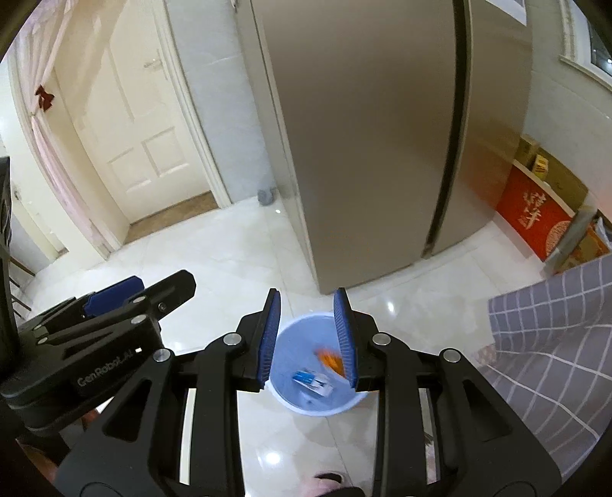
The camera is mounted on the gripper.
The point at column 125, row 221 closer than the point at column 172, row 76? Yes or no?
No
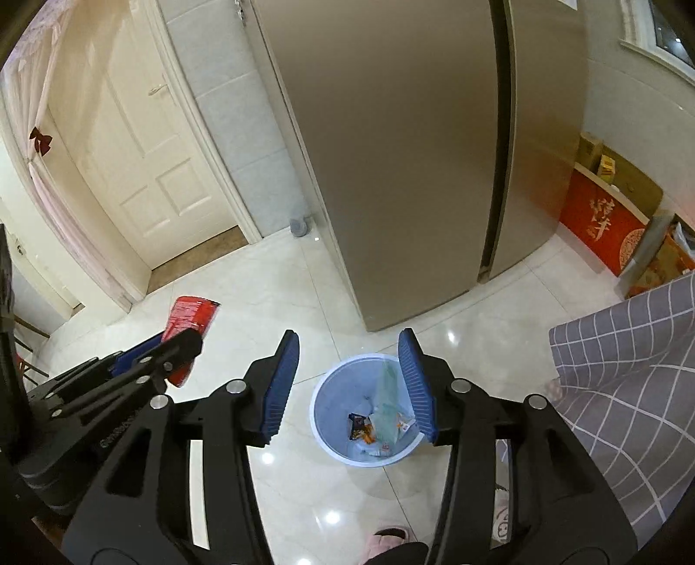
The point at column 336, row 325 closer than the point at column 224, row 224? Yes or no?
Yes
